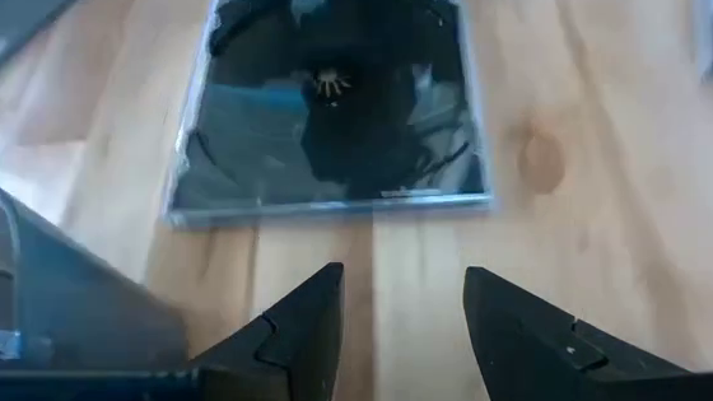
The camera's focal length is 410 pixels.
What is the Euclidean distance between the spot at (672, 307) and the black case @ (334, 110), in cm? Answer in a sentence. The distance is about 13.8 centimeters.
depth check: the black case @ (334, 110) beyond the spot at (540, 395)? Yes
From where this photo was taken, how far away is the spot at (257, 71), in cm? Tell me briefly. Estimated at 18.8 centimeters.
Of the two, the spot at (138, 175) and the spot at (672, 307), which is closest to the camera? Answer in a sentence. The spot at (672, 307) is closer to the camera.
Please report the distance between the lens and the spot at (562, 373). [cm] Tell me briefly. Looks like 6.2 centimeters.
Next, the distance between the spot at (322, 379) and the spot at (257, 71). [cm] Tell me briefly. Around 14.8 centimeters.
